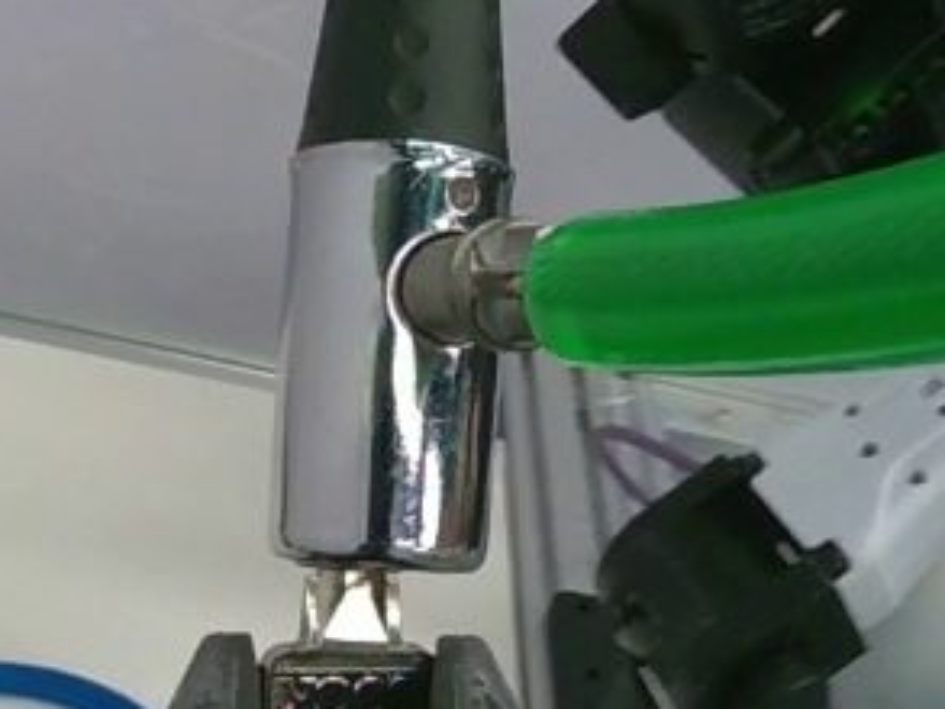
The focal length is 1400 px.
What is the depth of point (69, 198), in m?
0.742
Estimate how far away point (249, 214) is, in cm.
75.0
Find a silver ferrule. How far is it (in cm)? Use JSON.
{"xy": [385, 394], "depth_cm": 12.8}
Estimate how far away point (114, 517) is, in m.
0.617
